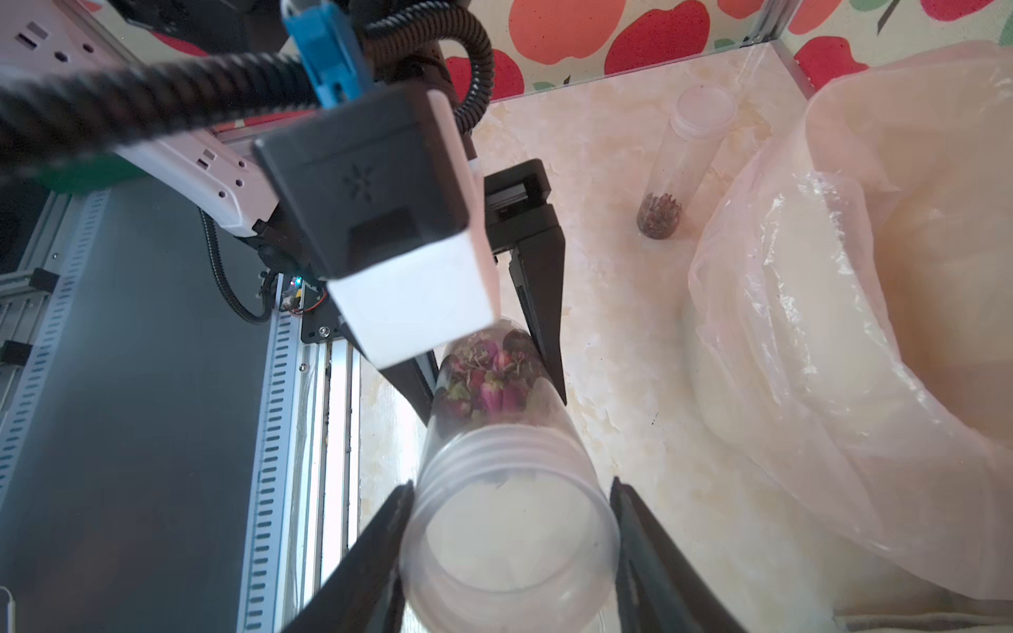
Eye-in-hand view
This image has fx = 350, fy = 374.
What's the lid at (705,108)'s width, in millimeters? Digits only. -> 50
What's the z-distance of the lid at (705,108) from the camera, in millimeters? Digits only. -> 327
